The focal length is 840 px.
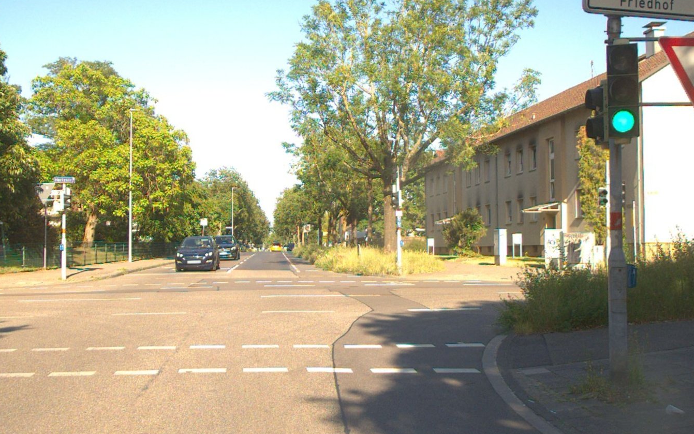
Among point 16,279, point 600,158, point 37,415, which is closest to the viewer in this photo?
point 37,415

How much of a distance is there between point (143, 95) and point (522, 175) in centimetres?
2451

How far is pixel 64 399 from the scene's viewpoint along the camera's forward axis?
25.0 feet

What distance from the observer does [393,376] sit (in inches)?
348

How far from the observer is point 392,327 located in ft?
43.8

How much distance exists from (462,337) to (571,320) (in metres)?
1.56

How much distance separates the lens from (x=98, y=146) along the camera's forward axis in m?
47.9

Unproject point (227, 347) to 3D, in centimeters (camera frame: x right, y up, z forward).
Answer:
(-159, -166, 1106)

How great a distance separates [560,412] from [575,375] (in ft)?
5.68

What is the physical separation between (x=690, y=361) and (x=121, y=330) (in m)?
8.28

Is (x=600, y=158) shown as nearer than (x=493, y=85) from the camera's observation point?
Yes

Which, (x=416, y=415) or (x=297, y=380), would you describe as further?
(x=297, y=380)

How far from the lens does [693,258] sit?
13741mm

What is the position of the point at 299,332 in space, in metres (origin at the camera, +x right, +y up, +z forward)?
(-0.72, -1.66, 12.64)

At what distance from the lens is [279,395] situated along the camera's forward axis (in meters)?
7.90

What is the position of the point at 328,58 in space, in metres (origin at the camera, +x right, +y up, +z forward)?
(-0.76, 6.28, 34.76)

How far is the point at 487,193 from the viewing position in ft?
183

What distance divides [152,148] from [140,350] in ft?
138

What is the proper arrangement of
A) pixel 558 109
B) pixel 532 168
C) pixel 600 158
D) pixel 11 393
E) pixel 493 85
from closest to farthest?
pixel 11 393 → pixel 600 158 → pixel 493 85 → pixel 558 109 → pixel 532 168

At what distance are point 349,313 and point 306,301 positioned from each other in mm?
2724

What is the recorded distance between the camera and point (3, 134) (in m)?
30.3

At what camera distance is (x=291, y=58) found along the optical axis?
36.9 meters

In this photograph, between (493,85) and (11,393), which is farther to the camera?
(493,85)
